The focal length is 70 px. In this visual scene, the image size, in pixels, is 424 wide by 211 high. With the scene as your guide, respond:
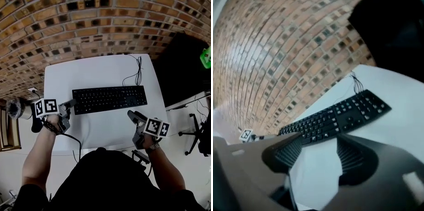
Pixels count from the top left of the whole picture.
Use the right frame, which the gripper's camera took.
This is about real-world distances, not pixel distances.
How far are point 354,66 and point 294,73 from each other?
41.6cm

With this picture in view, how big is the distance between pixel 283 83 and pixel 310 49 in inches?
11.76

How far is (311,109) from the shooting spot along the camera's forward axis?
0.537 metres

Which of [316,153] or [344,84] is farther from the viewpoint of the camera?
[344,84]

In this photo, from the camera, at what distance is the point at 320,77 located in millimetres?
453

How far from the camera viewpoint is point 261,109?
0.611 metres

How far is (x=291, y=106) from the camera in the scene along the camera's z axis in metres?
0.592

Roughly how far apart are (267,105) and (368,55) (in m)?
0.939

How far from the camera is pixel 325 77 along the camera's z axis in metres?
0.451

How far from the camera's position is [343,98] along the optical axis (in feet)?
1.108

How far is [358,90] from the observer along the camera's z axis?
0.909 ft

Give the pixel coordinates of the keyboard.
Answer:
(340, 115)

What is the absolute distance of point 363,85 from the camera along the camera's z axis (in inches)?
10.62

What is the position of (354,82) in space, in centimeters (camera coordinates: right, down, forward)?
(19.1, -12.2, 33.7)

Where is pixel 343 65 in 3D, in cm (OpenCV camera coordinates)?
(16.6, -26.1, 40.3)

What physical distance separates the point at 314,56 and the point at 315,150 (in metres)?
0.485

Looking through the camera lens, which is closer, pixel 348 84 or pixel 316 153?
pixel 316 153

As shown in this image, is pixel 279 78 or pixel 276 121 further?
pixel 276 121
